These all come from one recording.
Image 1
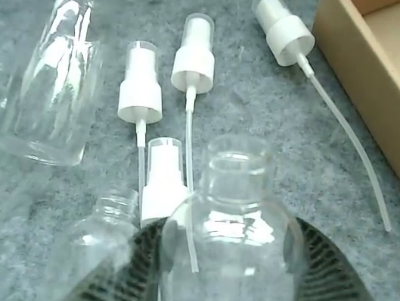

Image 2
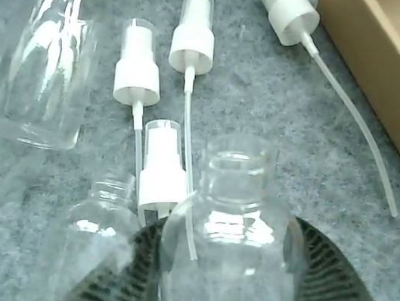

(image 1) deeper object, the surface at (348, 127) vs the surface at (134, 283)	the surface at (348, 127)
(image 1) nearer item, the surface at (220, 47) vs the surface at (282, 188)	the surface at (282, 188)
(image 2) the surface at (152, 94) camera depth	0.18 m
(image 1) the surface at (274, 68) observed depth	0.20 m
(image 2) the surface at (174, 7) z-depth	0.21 m
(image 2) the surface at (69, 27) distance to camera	0.21 m
